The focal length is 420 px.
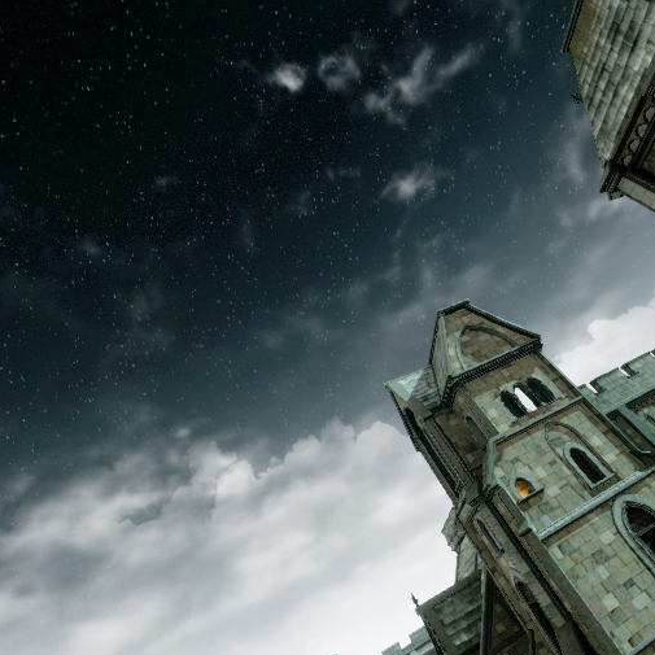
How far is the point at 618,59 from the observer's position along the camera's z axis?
573 inches

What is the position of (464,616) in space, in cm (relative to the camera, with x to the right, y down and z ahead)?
(874, 1807, 2527)

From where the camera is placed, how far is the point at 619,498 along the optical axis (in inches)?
718

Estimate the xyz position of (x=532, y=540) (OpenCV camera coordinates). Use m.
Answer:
(9.07, 9.32, 17.53)

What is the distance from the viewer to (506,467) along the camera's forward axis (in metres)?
19.9

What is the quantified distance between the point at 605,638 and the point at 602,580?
2059 mm

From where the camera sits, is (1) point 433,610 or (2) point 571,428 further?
(1) point 433,610

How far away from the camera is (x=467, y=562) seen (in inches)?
1308

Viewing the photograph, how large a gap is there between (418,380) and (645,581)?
50.1 ft

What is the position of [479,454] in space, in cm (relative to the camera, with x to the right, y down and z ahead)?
(875, 723, 2295)

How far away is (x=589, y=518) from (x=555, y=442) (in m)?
3.79

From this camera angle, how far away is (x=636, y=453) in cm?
1964

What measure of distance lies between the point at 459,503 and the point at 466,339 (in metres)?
9.73

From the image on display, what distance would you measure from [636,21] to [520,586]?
81.0 feet

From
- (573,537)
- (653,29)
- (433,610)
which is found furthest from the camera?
(433,610)

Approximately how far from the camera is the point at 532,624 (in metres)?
20.3

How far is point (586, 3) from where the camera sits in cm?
1640

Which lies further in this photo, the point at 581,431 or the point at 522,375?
the point at 522,375

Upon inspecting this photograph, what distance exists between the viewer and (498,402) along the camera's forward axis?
22.3 metres

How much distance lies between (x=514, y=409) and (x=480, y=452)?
22.7 feet

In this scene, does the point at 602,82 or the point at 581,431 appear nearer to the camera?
the point at 602,82

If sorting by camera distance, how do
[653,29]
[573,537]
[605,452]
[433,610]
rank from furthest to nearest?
[433,610] > [605,452] > [573,537] > [653,29]

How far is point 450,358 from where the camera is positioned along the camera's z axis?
24150mm
